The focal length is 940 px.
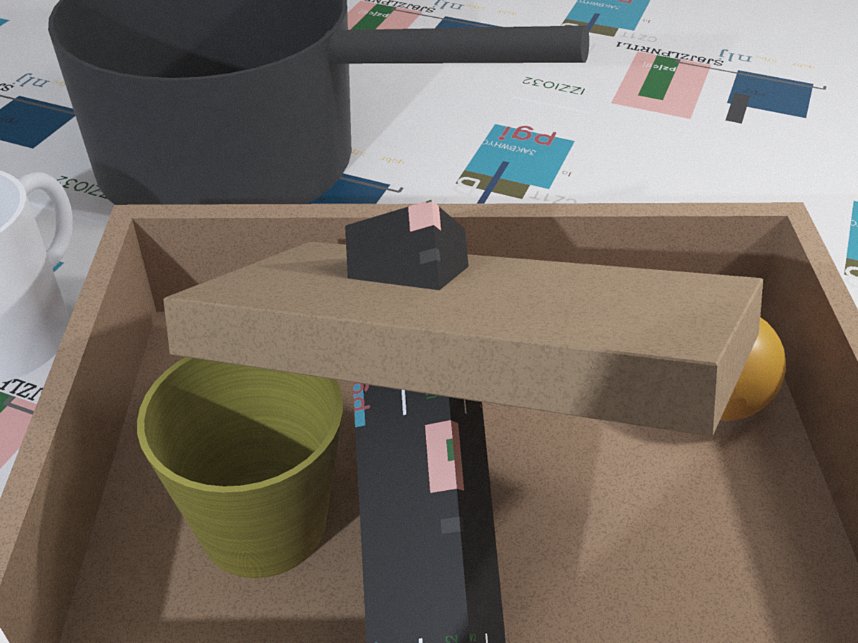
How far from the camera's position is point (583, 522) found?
0.473m

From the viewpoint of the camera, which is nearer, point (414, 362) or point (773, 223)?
point (414, 362)

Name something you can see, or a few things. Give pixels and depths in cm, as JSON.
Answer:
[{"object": "cup", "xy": [244, 447], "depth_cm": 47.7}, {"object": "box", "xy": [489, 333], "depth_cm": 35.7}]

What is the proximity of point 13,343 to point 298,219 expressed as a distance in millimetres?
175

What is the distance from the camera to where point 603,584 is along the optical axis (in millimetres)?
447

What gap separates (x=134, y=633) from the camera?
0.428 meters

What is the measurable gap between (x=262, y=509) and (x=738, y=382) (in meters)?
0.248

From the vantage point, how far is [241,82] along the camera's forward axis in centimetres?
58.2

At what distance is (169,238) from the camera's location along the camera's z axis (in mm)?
546

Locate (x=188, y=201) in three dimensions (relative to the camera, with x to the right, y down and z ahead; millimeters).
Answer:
(-162, -81, 635)

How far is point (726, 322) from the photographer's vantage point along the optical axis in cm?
36.1

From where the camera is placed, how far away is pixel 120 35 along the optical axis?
2.349 ft

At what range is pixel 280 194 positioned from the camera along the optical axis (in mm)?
651

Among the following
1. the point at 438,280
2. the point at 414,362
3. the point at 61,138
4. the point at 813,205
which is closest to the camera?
the point at 414,362

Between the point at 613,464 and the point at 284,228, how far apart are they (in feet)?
0.742

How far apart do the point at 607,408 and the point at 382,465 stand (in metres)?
0.111

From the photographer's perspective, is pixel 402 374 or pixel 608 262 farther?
pixel 608 262

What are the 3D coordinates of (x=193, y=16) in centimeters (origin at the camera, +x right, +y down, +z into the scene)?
(-18.5, -24.1, 74.3)
